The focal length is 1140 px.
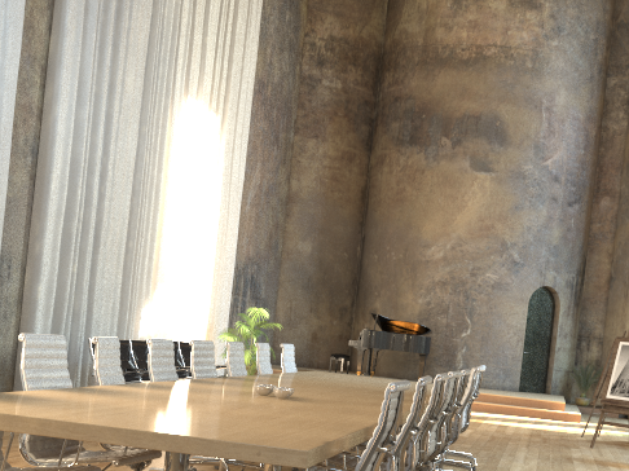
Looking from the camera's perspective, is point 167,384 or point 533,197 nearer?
point 167,384

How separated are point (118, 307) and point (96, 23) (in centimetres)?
375

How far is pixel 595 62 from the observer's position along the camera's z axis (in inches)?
971

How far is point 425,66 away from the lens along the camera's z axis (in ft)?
80.3

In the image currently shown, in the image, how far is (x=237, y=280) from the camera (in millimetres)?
21420

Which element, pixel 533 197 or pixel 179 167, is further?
pixel 533 197

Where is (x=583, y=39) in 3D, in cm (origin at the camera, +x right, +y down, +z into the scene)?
(569, -412, 2434)

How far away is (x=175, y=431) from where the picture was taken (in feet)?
13.9

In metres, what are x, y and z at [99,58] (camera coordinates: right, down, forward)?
(-2.58, -2.09, 14.34)

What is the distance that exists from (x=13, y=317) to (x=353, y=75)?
45.9 ft

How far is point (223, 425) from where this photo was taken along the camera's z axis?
4.69 meters

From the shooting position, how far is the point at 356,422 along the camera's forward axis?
5.54 meters

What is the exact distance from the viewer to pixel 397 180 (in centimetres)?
2458

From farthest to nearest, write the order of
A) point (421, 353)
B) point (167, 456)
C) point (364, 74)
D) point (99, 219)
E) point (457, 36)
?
point (364, 74) → point (457, 36) → point (421, 353) → point (99, 219) → point (167, 456)

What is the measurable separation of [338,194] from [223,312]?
590 cm

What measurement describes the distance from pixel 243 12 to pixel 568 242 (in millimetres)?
8741

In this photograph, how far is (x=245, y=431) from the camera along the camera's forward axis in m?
4.51

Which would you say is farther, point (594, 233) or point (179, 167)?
point (594, 233)

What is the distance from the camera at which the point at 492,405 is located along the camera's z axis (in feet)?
67.8

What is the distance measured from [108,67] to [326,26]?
11.3 m

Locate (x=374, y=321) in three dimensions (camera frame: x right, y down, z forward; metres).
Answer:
(1.30, 1.86, 24.57)

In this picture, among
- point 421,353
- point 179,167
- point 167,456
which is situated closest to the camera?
point 167,456

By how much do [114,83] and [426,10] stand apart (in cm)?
1145
